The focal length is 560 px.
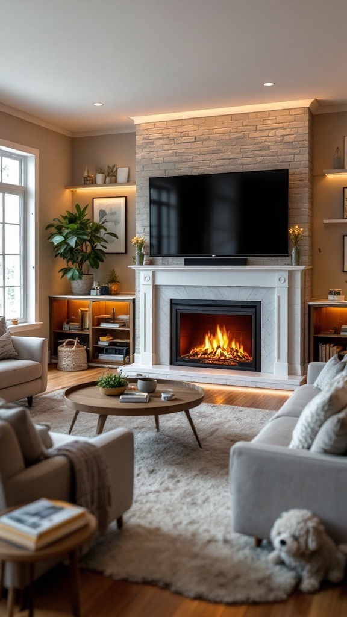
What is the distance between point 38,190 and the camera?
687 cm

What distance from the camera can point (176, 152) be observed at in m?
6.55

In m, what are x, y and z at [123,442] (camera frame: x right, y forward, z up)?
(-0.23, 2.63, -0.63)

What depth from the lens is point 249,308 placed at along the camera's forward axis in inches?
245

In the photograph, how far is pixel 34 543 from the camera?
5.42ft

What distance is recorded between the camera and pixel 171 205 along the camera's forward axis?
6559 millimetres

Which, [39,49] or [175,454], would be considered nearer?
[175,454]

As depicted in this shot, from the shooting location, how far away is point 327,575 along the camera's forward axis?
2.25 metres

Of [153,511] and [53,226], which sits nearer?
[153,511]

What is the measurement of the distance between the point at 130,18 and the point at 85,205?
376 cm

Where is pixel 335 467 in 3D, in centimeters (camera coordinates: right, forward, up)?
(66, 226, -64)

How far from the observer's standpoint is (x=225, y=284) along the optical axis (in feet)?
20.5

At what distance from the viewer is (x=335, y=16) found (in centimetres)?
397

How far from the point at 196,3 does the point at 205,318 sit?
3.62 m

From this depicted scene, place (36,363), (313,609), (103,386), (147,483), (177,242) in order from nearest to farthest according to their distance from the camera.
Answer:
1. (313,609)
2. (147,483)
3. (103,386)
4. (36,363)
5. (177,242)

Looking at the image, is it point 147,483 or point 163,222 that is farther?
point 163,222

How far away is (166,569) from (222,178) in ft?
15.6

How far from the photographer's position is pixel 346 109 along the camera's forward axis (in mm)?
6113

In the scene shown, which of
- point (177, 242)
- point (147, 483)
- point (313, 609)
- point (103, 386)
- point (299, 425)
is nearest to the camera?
point (313, 609)

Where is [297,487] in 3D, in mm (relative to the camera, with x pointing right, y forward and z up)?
(518, 2330, -750)

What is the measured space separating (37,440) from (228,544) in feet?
3.27

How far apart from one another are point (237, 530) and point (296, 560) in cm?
33

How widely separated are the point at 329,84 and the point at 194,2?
2114mm
